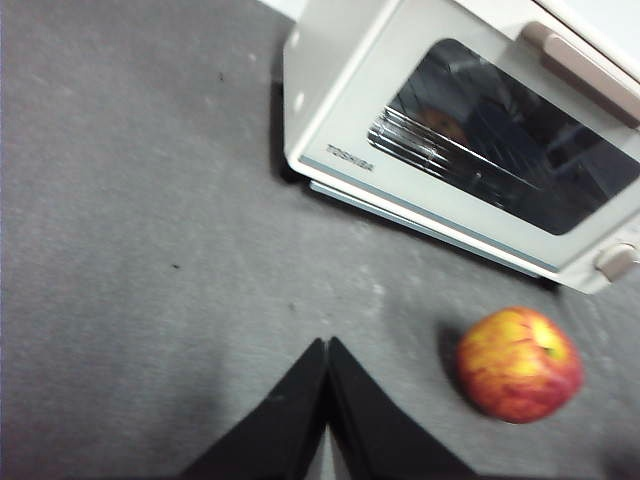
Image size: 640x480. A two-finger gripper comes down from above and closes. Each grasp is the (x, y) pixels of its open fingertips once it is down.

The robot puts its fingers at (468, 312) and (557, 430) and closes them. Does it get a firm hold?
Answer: Yes

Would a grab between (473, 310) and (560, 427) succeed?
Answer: Yes

